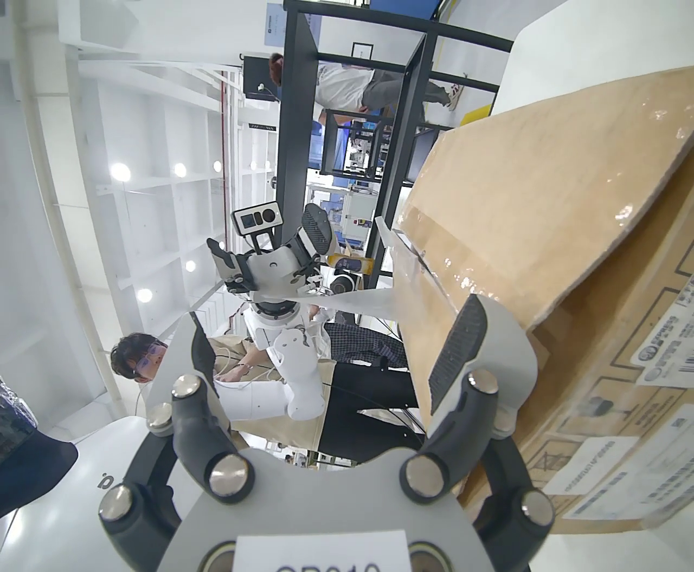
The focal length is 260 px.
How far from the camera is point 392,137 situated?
908mm

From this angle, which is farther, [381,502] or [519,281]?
[519,281]

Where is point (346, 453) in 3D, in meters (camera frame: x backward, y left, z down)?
(-0.886, -0.015, 0.563)

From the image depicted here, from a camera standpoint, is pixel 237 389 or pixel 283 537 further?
pixel 237 389

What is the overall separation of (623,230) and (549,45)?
489 mm

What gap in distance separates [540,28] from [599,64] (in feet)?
0.640

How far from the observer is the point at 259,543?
0.046 meters

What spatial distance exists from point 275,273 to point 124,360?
1121 mm

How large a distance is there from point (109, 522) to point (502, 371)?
4.10 inches

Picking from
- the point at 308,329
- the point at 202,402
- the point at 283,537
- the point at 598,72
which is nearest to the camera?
the point at 283,537

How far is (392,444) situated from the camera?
35.14 inches

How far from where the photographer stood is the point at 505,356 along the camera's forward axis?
7.6cm

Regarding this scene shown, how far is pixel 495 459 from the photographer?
73 mm

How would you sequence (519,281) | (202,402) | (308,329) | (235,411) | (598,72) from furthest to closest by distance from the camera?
1. (235,411)
2. (308,329)
3. (598,72)
4. (519,281)
5. (202,402)

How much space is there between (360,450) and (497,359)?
967 millimetres

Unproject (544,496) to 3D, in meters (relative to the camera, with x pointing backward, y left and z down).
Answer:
(-0.060, -0.050, 0.051)

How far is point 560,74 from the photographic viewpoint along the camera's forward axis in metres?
0.314

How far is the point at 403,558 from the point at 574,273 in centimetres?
9.2

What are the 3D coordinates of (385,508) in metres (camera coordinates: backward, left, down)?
(-0.052, -0.009, 0.044)

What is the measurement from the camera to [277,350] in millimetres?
437

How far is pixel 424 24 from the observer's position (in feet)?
1.883

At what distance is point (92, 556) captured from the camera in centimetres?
26.7

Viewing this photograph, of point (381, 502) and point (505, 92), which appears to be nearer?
point (381, 502)
